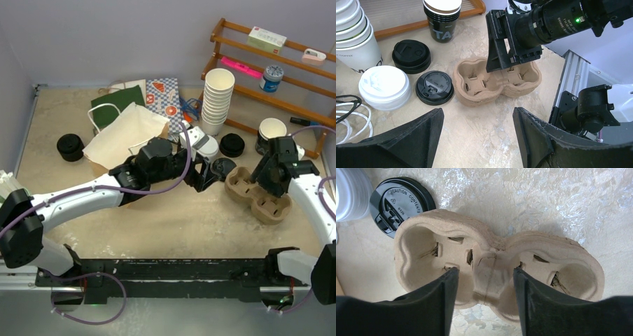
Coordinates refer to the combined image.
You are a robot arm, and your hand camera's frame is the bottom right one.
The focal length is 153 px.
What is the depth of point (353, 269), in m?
0.298
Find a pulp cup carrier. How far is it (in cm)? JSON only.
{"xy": [553, 255], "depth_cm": 13.4}
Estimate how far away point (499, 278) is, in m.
0.153
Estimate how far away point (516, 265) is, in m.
0.167
